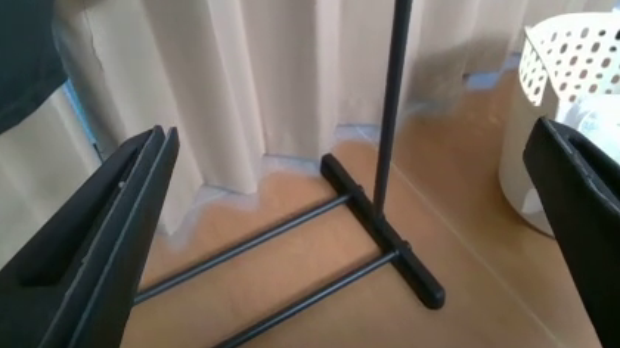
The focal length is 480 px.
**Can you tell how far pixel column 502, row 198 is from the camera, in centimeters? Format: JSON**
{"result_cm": 105.4}

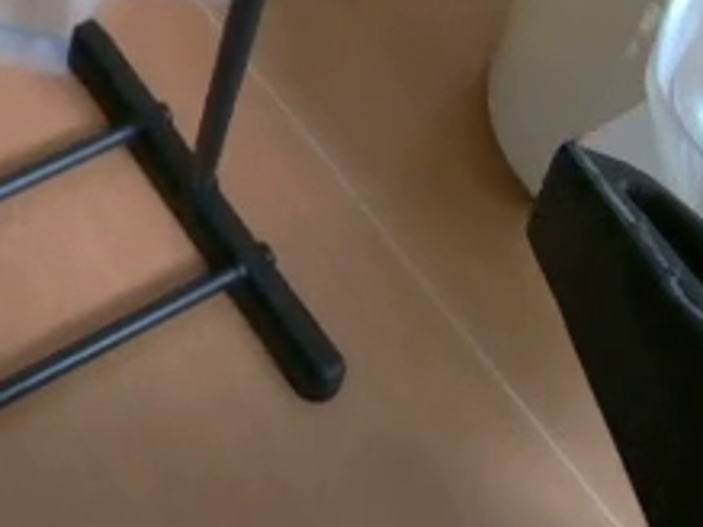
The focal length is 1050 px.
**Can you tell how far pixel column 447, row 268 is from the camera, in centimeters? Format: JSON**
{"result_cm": 97.1}

